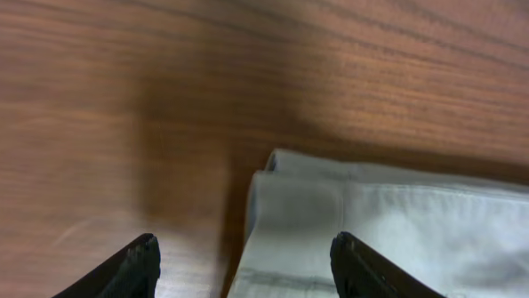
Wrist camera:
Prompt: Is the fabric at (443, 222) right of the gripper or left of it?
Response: right

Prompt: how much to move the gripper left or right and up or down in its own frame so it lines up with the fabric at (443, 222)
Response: right: 10.2 centimetres, then down: 2.8 centimetres

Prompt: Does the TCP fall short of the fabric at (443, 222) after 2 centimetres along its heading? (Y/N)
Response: Y

